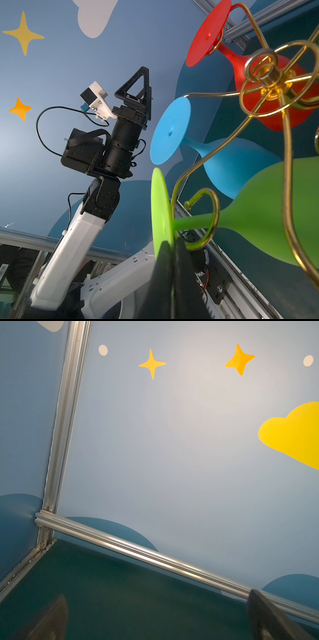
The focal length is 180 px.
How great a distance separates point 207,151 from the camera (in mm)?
219

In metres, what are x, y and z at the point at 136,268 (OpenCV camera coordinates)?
(-0.051, 0.229, 0.428)

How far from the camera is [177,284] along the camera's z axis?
0.239 feet

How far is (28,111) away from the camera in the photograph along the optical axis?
1.927ft

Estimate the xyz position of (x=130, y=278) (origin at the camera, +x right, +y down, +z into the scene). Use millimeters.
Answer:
(-64, 243, 418)

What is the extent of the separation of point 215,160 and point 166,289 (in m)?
0.173

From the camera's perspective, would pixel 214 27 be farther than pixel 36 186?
No

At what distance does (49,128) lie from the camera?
2.026ft

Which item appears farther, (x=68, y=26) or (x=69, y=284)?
(x=68, y=26)

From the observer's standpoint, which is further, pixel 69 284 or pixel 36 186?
pixel 36 186

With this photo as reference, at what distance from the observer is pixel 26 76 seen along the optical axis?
0.563 metres

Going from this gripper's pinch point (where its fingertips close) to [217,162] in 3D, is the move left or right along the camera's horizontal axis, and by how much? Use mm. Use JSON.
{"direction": "right", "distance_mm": 70}

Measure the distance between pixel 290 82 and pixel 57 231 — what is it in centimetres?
80.9

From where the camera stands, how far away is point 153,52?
65.8 centimetres

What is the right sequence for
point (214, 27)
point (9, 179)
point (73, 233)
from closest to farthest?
point (214, 27)
point (73, 233)
point (9, 179)

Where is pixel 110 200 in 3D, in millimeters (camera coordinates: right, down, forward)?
(-97, 75, 374)

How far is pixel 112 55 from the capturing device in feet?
2.033

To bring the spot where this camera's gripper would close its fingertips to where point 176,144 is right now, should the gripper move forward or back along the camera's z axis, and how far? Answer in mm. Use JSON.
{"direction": "forward", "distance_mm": 78}

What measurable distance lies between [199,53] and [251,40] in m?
0.677

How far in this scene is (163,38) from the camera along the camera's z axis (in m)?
0.656

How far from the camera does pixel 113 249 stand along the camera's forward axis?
0.793m

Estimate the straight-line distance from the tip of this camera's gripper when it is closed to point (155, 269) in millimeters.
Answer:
19

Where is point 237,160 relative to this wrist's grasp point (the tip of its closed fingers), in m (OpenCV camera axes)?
(0.092, -0.043, 0.118)

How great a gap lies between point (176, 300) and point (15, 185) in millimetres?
737

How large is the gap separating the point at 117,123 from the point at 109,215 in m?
0.177

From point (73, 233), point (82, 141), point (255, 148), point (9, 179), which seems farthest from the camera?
point (9, 179)

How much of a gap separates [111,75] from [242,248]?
2.105 feet
